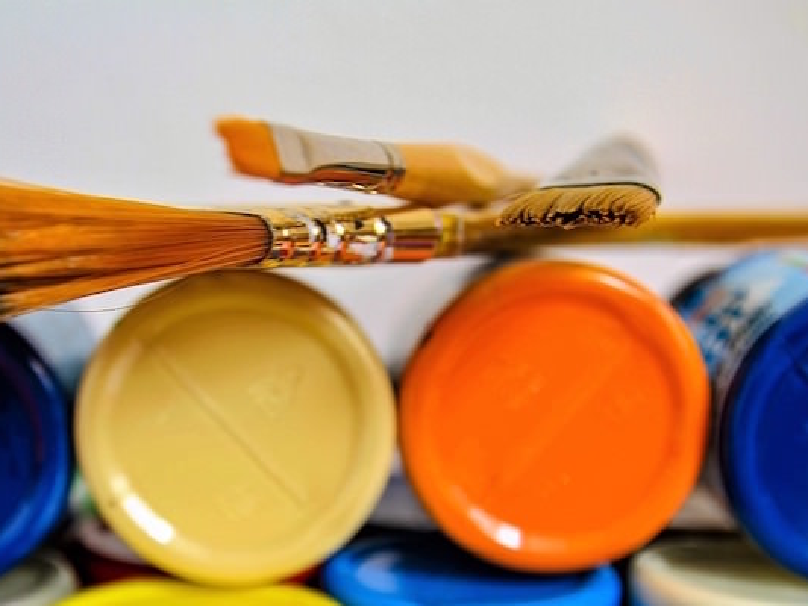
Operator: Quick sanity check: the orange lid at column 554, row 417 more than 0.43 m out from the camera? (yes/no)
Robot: No.
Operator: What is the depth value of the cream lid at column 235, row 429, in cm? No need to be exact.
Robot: 21 cm.
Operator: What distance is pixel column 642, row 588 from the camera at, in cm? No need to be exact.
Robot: 22 cm.
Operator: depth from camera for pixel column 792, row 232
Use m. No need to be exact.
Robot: 0.26 m.
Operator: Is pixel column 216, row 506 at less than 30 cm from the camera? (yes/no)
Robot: Yes.
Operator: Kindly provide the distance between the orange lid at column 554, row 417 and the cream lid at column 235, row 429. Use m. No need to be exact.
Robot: 0.04 m.
